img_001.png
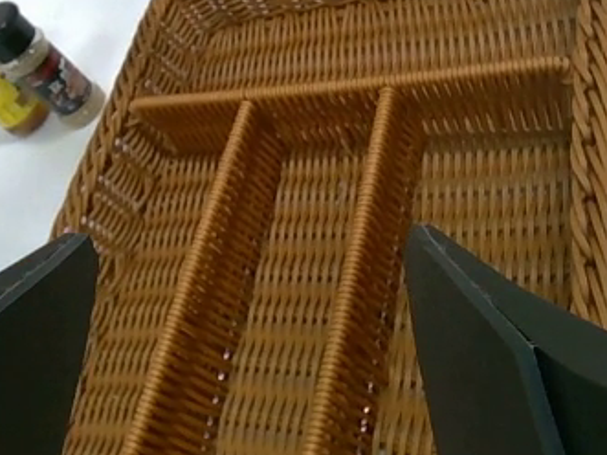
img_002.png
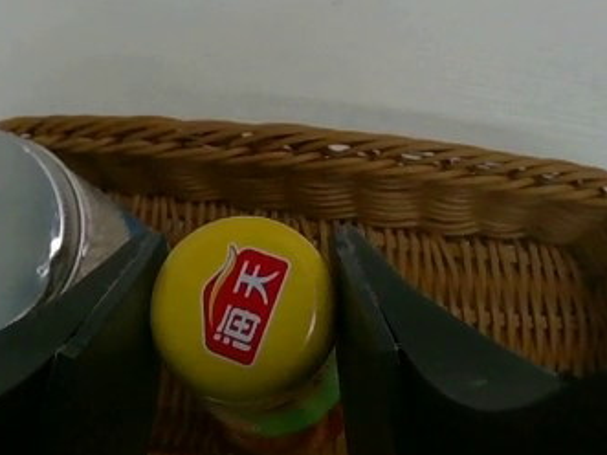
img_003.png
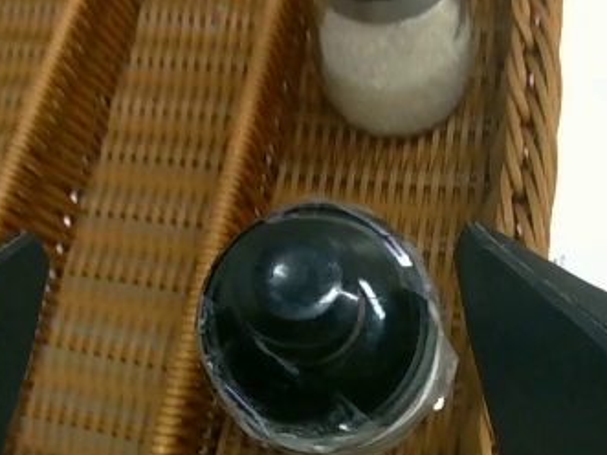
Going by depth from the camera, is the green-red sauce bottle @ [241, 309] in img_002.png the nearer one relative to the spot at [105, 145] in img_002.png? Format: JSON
{"result": true}

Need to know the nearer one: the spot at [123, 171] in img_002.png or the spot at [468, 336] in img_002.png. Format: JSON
{"result": "spot at [468, 336] in img_002.png"}

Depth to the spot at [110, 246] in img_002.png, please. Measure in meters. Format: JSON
{"result_m": 0.209}

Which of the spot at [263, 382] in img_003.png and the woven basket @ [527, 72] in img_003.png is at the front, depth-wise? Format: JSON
{"result": "spot at [263, 382] in img_003.png"}

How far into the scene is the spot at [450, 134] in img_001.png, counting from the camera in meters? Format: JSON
{"result_m": 0.380}

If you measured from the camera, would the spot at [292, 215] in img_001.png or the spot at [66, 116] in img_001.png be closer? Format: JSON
{"result": "spot at [292, 215] in img_001.png"}

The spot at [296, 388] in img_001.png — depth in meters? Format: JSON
{"result_m": 0.359}

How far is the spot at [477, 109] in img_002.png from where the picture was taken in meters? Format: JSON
{"result_m": 0.351}

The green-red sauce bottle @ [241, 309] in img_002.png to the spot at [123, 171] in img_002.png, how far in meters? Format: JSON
{"result_m": 0.192}

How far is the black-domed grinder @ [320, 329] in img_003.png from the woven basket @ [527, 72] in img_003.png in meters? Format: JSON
{"result_m": 0.141}

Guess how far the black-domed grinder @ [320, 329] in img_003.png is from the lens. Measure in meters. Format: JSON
{"result_m": 0.152}

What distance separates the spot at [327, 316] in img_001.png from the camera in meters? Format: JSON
{"result_m": 0.369}

